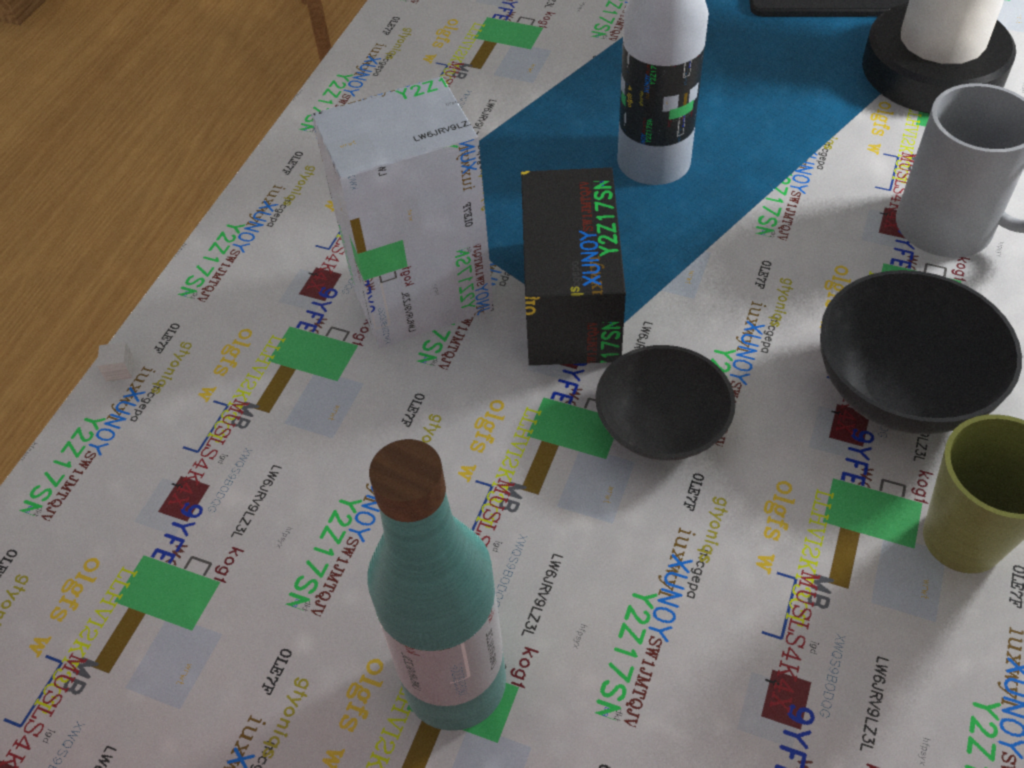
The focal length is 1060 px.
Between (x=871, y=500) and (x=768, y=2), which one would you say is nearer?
(x=871, y=500)

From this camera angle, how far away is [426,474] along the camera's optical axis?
1.420ft

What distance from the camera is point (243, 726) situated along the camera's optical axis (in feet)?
1.999

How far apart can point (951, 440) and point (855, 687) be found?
151mm

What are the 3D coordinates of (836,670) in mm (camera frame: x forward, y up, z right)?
(613, -165, 187)

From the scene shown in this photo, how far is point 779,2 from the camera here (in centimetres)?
98.2

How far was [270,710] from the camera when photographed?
614 millimetres

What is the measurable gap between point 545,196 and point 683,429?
19.0 cm

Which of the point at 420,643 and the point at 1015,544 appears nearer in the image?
the point at 420,643

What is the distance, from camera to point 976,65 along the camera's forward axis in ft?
2.870

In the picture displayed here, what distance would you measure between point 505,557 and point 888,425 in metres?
0.257

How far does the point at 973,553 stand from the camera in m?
0.620

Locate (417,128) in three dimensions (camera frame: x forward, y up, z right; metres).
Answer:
(0.661, 0.159, -0.059)

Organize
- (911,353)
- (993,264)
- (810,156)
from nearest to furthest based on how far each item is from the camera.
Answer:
(911,353) → (993,264) → (810,156)

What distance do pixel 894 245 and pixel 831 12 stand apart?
0.945 ft

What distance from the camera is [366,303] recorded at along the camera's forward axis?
0.747m

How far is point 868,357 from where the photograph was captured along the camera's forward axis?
740mm
